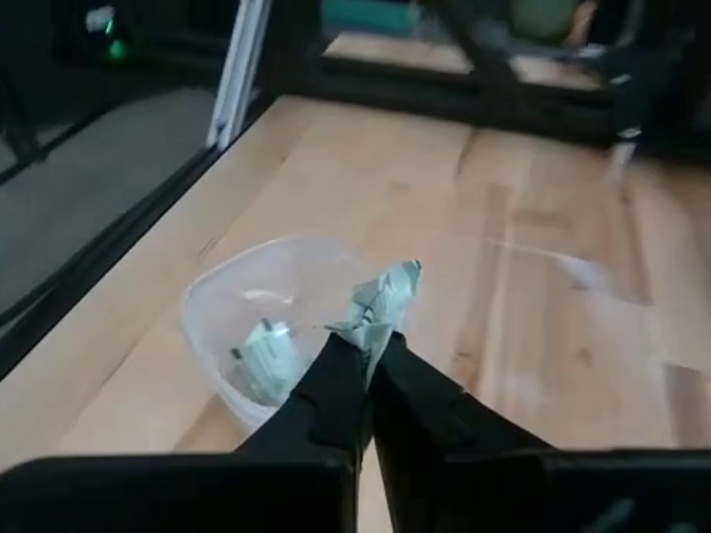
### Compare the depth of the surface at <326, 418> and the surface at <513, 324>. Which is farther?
the surface at <513, 324>

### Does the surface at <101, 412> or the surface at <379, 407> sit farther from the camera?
the surface at <101, 412>

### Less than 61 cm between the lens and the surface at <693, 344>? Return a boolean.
true

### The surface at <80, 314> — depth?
about 26.1 cm

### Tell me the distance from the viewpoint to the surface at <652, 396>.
about 24.2 cm

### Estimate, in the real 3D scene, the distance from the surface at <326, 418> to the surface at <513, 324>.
about 22.5 cm

